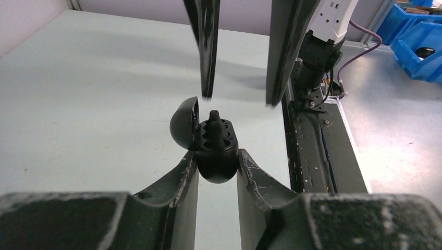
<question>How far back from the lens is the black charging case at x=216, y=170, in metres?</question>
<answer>0.120</answer>
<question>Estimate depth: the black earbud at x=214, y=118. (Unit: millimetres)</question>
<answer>137</answer>
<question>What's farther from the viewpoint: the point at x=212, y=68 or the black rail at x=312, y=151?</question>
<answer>black rail at x=312, y=151</answer>
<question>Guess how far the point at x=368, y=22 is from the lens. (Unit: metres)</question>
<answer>0.776</answer>
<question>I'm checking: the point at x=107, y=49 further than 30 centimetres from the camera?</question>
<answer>Yes.</answer>
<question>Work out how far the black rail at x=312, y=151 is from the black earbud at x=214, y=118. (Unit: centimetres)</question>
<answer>37.5</answer>
